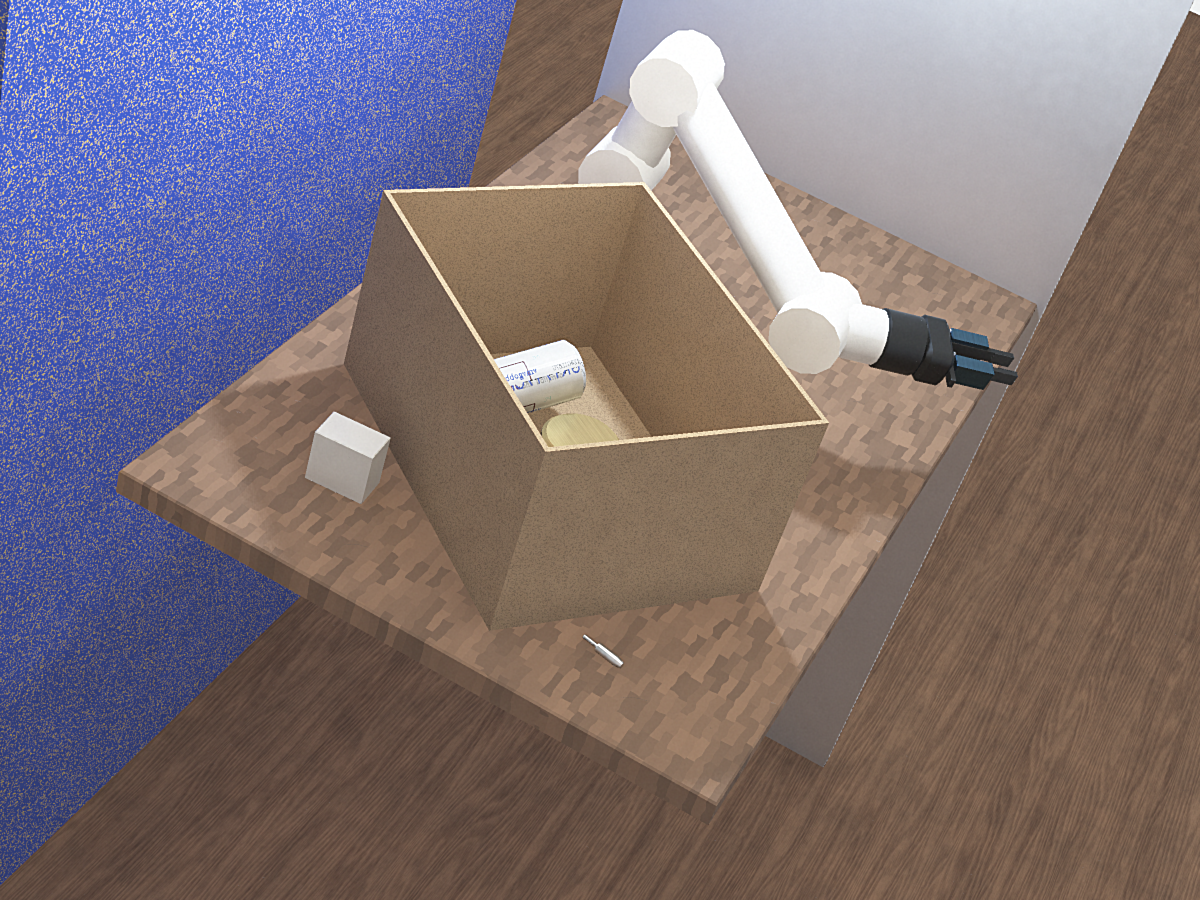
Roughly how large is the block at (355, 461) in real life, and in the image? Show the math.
True span ≈ 7.3 cm
Edge pixels: (313, 442), (381, 473)
Span in pixels = √((381 - 313)² + (473 - 442)²) = 75 px
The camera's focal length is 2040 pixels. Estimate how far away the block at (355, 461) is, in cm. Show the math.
Depth = focal length · true span / span in pixels = 2040 · 7.3 / 75 = 198.6 cm
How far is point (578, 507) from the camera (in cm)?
183.2
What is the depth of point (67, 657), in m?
2.456
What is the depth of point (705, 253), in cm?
251.0
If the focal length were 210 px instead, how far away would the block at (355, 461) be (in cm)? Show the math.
Depth = focal length · true span / span in pixels = 210 · 7.3 / 75 = 20.4 cm
